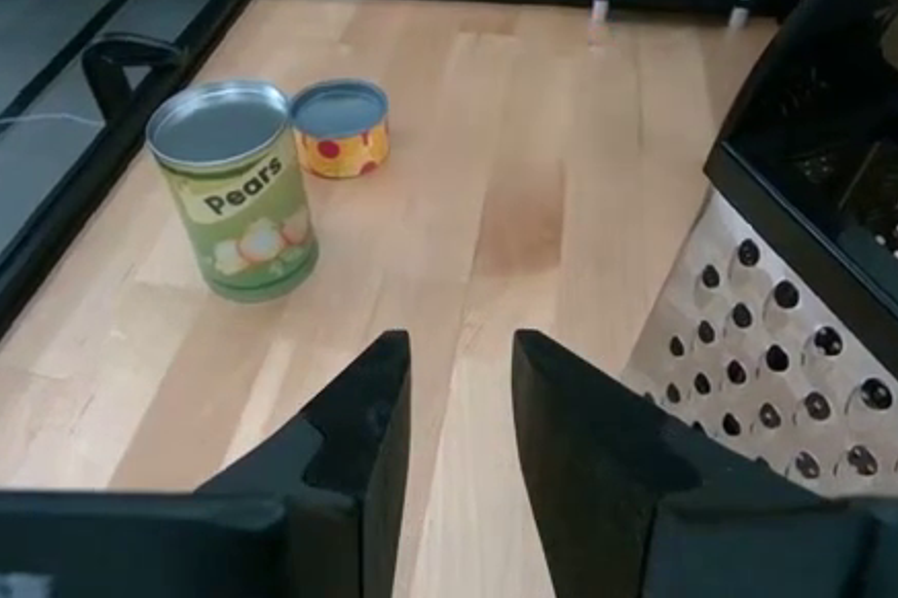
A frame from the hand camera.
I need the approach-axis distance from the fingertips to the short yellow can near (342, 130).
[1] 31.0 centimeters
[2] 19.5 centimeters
1
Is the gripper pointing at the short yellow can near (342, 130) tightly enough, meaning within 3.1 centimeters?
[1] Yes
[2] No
2
